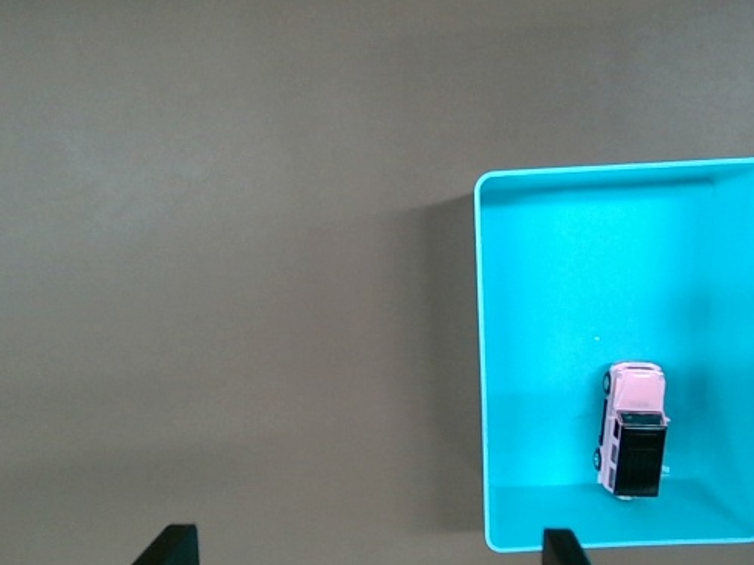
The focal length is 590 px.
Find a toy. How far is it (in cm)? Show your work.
Position in the image: (627, 458)
Edges: (624, 498), (640, 363)
Size in pixels = √((640 - 624)² + (498 - 363)²) = 136 px
Actual size ≈ 13.0 cm
Depth = focal length × actual size / size in pixels = 590 × 13.0 / 136 = 56.4 cm
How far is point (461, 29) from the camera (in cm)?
51.1
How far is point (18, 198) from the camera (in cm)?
55.1
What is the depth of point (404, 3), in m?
0.507
